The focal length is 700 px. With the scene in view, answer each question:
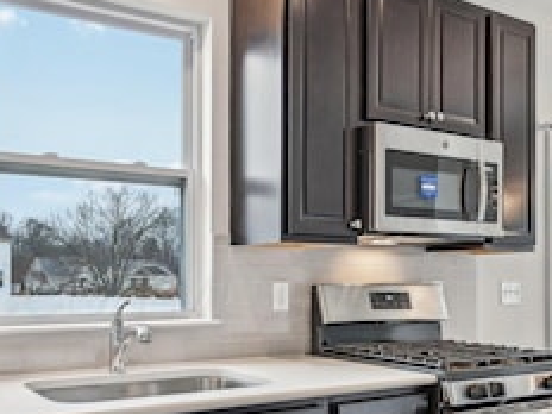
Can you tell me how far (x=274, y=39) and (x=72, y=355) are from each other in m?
1.40

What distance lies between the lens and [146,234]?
2.75m

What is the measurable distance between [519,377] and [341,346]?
2.29 feet

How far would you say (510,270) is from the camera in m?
4.12

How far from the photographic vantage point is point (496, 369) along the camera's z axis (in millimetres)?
2721

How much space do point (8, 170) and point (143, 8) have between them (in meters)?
0.84

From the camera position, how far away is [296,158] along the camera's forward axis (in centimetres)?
272

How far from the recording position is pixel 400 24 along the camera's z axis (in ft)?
10.1

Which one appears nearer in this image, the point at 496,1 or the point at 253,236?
the point at 253,236

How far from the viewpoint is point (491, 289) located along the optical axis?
4000 millimetres

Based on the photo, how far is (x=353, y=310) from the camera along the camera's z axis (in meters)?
3.20

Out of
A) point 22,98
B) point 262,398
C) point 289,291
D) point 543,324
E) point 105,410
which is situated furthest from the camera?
point 543,324

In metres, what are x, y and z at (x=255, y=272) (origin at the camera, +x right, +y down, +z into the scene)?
(-0.10, 0.28, 2.96)

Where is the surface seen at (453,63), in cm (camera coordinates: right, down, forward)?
(71, -59, 328)

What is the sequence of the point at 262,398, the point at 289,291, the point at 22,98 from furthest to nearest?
the point at 289,291
the point at 22,98
the point at 262,398

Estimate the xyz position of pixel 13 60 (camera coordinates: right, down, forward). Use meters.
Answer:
(-0.95, -0.53, 2.45)

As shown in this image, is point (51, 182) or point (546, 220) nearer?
point (51, 182)

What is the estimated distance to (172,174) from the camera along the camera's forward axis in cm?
282

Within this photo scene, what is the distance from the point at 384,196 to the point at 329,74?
51 cm

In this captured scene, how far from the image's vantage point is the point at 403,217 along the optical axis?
116 inches

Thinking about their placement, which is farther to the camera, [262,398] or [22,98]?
[22,98]

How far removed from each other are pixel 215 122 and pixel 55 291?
3.12 feet

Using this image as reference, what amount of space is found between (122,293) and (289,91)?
3.22 feet
